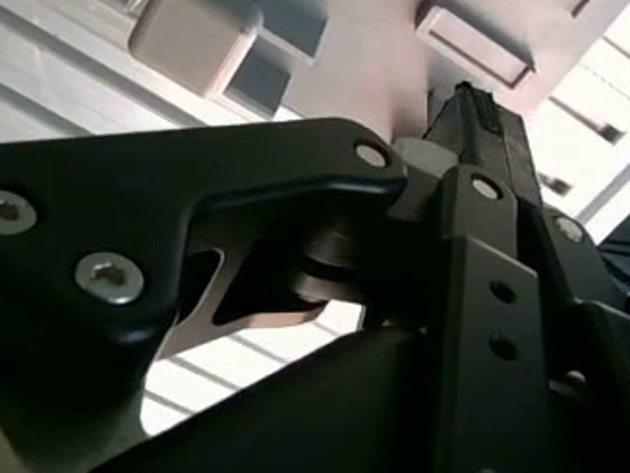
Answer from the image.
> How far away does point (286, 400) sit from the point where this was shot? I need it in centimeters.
7.8 cm
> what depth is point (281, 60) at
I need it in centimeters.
36.3 cm
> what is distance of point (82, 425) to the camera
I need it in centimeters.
7.9 cm
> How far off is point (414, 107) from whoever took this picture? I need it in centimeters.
37.0 cm
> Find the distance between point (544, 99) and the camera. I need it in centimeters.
35.7 cm
